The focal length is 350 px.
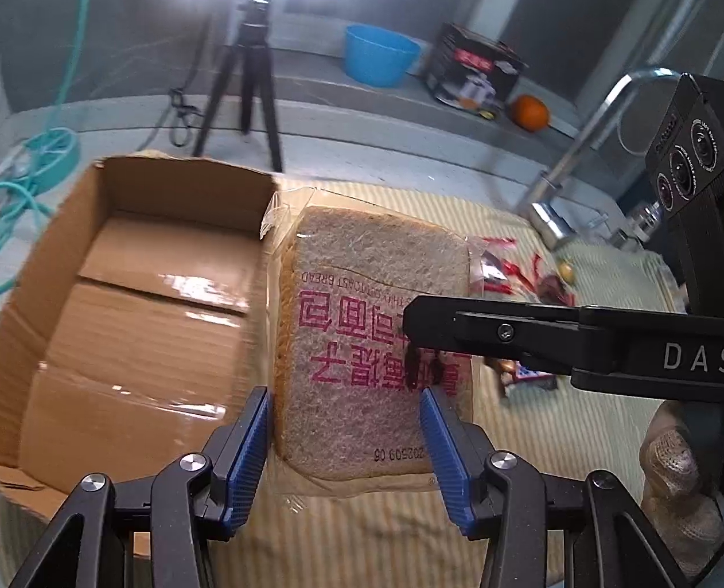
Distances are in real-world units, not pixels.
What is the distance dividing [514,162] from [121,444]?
2.081 feet

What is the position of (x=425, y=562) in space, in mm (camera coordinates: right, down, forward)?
(47, 186, 190)

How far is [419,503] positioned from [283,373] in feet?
0.576

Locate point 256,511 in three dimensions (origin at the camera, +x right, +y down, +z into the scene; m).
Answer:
(-0.065, 0.136, 0.183)

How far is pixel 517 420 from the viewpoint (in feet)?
0.892

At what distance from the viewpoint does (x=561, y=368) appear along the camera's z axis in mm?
78

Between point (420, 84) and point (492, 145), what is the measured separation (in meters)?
0.150

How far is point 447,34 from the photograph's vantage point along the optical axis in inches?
15.97

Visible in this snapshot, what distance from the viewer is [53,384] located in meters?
0.171

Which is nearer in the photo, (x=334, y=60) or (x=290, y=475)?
(x=290, y=475)

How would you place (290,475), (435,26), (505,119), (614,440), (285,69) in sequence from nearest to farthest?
(290,475) → (614,440) → (285,69) → (435,26) → (505,119)

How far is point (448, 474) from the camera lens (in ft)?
0.259

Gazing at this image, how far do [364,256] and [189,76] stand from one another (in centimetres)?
42.0

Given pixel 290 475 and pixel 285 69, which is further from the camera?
pixel 285 69

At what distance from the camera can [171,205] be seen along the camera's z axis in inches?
10.33

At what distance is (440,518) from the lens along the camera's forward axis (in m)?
0.211

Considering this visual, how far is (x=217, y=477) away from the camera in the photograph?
2.67 inches

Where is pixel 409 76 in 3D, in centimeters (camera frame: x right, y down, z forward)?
(8.0, -35.4, 49.3)

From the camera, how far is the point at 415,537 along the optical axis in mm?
199

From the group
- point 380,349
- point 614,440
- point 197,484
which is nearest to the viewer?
point 197,484

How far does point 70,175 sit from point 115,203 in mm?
168

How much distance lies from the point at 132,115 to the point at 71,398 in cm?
39.5

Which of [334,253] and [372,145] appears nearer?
[334,253]
